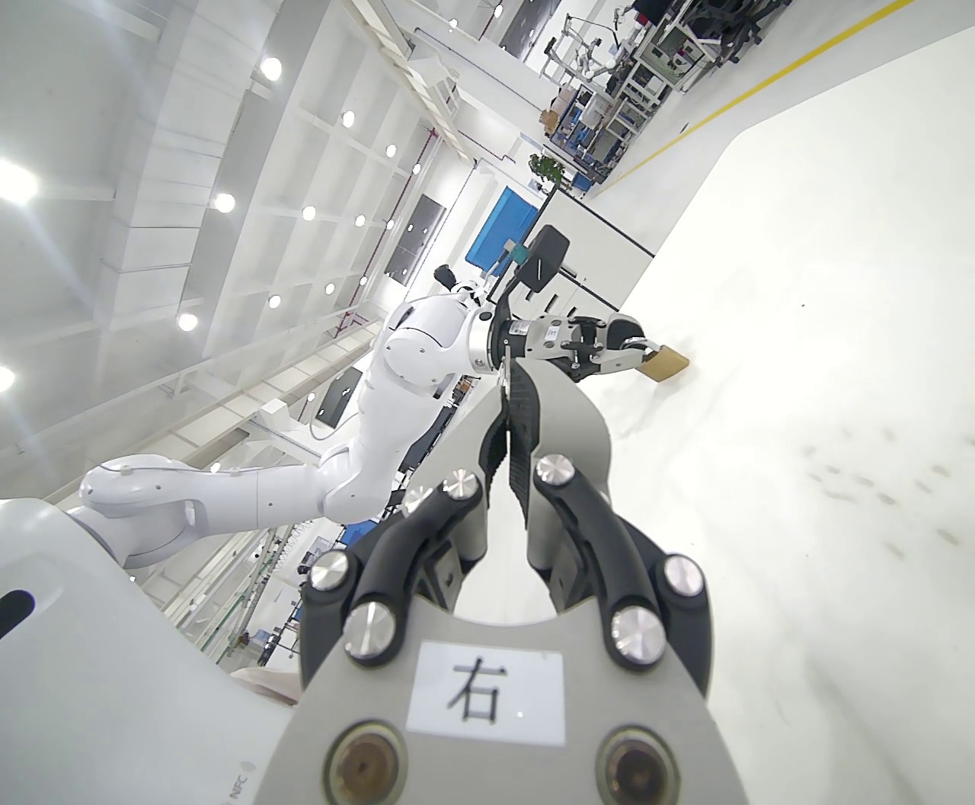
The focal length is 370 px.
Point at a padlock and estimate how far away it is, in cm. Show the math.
Position in the image: (666, 361)
Edges: (649, 377), (677, 353)
Apparent size = sqrt((677 - 649)^2 + (377 - 353)^2) = 37 px
Physical size: about 3.7 cm
Distance = focal length * physical size / apparent size = 370 * 3.7 / 37 = 37.0 cm
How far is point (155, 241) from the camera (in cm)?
284.1
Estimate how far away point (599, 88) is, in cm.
450.2
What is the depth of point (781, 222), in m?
0.32
